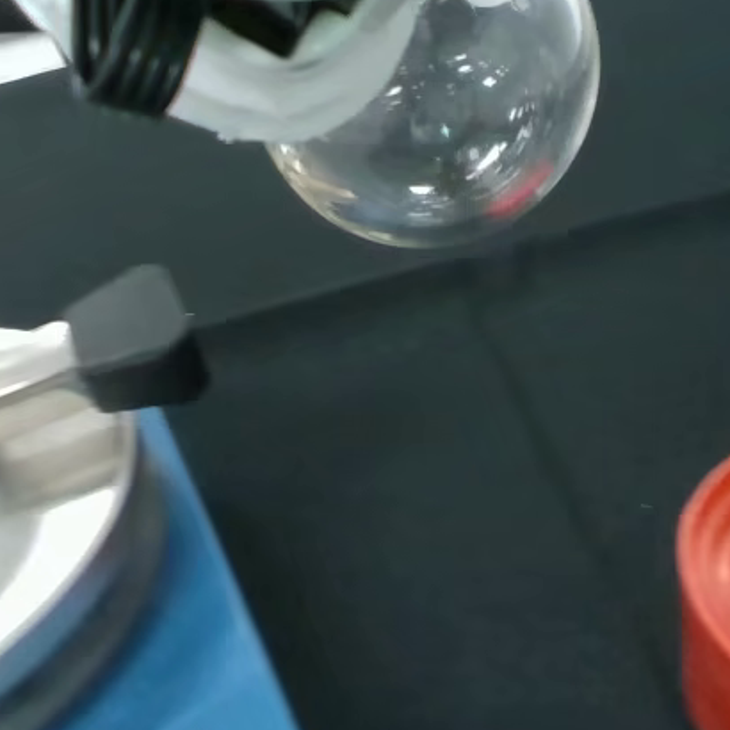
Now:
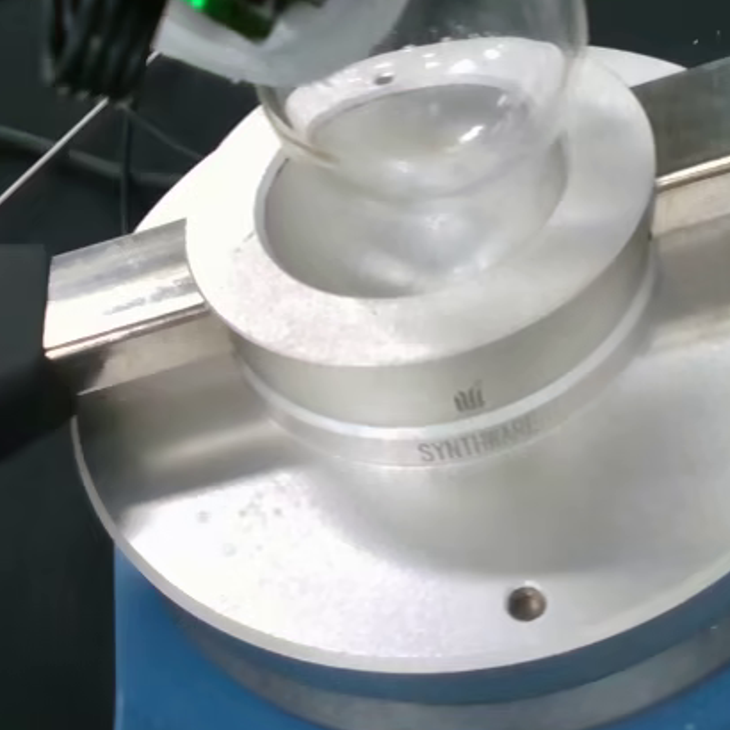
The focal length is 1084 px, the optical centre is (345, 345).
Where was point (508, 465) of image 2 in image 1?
out of view
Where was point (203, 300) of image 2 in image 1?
out of view
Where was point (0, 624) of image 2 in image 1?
out of view
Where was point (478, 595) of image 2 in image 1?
out of view
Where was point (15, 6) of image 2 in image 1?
out of view
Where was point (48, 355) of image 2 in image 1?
out of view
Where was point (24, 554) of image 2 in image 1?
out of view
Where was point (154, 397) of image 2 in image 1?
out of view
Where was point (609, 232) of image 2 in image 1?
out of view
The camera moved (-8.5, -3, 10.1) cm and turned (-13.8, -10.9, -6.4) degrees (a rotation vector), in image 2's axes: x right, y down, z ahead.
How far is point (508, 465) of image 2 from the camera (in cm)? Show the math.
Match in image 1: out of view, so can't triangulate
Depth ≈ 17.1 cm
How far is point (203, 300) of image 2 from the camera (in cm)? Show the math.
Match in image 1: out of view, so can't triangulate
Depth ≈ 17.7 cm
